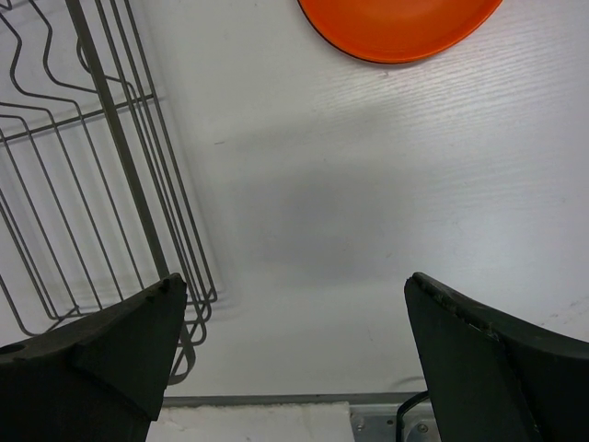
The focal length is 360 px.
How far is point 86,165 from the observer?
1.141ft

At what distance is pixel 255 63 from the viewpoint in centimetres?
29.0

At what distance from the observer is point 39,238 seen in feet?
1.265

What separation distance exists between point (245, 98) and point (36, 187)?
24.5cm

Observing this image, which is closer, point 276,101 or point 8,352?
point 8,352

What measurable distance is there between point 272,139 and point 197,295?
174 millimetres

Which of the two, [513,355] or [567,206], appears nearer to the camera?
[513,355]

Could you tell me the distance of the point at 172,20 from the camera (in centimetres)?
29.3

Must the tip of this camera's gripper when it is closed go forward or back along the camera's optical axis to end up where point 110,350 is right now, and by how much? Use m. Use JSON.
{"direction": "back", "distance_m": 0.060}

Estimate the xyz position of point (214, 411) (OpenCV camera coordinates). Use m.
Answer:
(-0.094, 0.210, 0.401)

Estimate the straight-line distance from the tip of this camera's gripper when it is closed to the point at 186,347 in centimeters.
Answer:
14.7

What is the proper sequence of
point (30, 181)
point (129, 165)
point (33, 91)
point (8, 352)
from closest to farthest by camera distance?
1. point (8, 352)
2. point (129, 165)
3. point (33, 91)
4. point (30, 181)

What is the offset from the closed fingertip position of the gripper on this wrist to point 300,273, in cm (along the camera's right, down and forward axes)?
(0.3, 2.3, 18.8)

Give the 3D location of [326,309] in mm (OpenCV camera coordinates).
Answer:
(26, 82, 343)

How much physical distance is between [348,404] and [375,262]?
0.525 feet

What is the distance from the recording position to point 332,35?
0.251 metres

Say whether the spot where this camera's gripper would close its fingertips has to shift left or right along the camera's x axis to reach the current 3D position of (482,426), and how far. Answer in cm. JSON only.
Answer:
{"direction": "right", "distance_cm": 4.7}

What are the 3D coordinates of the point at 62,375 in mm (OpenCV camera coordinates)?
(-47, 30, 70)

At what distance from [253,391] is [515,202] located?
1.038ft

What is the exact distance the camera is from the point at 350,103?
28.4cm

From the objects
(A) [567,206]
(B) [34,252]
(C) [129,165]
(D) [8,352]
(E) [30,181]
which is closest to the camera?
(D) [8,352]

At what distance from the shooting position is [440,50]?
233 mm

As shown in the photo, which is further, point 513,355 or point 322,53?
point 322,53

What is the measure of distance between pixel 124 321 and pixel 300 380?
12.35 inches

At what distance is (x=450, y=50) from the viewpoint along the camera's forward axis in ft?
0.851

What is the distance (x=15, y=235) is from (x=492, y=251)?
18.78 inches

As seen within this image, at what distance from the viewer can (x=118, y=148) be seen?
0.222 meters
